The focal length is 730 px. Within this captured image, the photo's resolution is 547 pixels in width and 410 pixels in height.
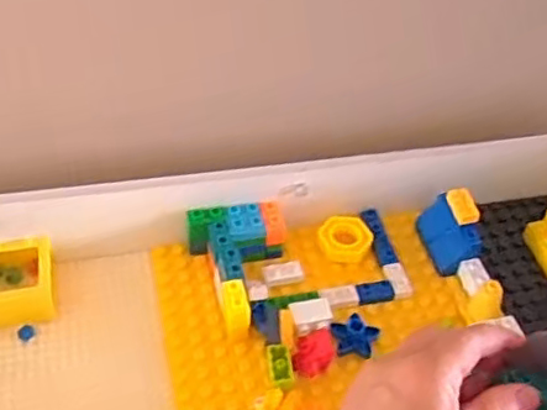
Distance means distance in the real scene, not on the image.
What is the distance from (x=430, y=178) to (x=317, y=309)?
0.287 metres

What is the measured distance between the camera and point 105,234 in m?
0.630

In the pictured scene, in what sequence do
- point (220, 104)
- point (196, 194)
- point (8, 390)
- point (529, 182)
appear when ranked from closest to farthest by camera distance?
point (8, 390) → point (196, 194) → point (529, 182) → point (220, 104)

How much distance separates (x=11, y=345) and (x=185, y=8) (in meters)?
0.652

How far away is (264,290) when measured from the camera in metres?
0.591

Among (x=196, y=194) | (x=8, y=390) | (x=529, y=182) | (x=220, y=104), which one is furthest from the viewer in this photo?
(x=220, y=104)

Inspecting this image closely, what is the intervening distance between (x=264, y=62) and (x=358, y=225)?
0.605 m

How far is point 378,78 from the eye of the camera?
1216mm

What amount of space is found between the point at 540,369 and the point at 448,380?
0.065 metres

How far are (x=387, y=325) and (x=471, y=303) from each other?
0.243ft

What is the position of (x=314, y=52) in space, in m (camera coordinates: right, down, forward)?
(0.069, -0.259, 1.233)

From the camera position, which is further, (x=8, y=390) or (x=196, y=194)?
(x=196, y=194)

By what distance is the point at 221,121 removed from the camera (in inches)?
46.88

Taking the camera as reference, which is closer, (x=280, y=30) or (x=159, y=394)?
(x=159, y=394)

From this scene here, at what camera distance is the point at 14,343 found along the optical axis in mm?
559

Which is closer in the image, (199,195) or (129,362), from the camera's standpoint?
(129,362)

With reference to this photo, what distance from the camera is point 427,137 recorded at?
48.46 inches

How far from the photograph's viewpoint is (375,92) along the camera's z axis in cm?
123.6

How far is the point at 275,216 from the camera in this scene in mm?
626

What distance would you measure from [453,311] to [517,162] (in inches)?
8.35

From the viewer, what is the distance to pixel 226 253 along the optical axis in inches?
23.05

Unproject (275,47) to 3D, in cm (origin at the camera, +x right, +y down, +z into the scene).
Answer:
(0.4, -25.7, 118.8)

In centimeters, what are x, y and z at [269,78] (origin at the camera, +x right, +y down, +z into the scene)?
(-0.6, -20.9, 120.0)
